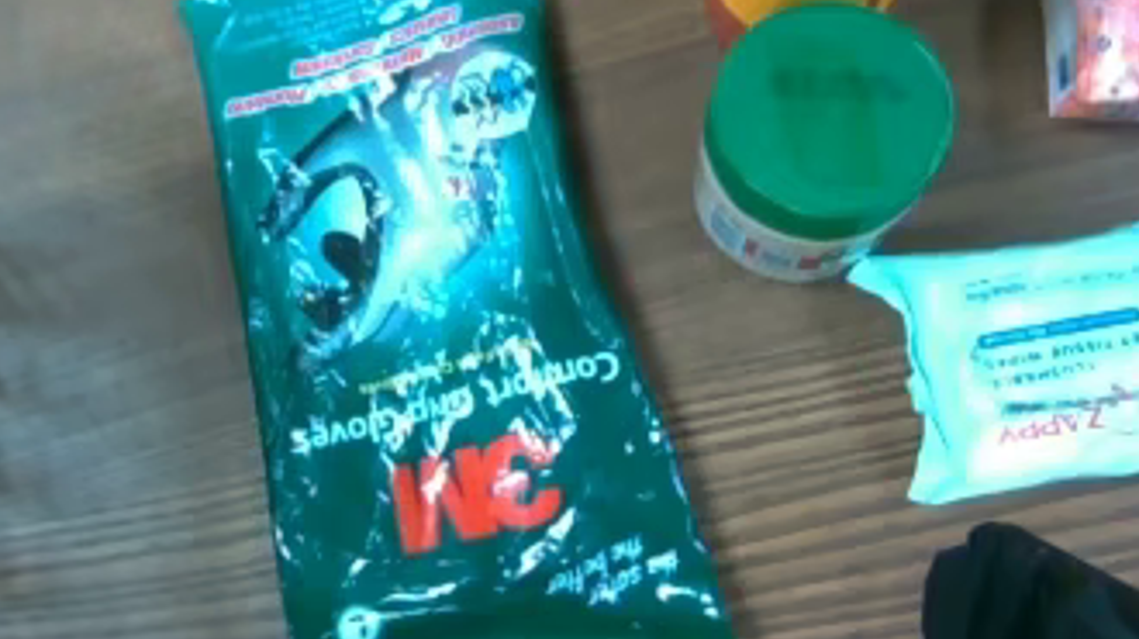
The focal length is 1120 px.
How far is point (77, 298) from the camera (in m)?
0.437
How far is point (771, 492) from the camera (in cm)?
36.8
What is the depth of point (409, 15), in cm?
42.1
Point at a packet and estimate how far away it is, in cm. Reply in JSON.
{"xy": [1109, 347], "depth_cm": 33.5}
